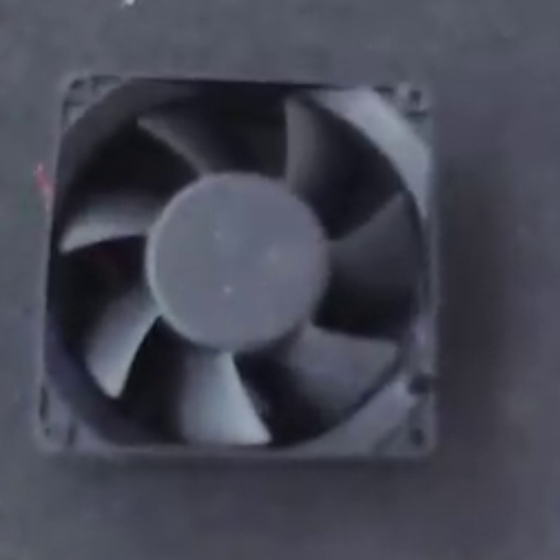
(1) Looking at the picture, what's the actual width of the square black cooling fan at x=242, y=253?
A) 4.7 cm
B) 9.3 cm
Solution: B
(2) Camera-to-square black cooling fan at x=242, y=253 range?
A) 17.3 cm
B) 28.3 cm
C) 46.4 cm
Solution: B
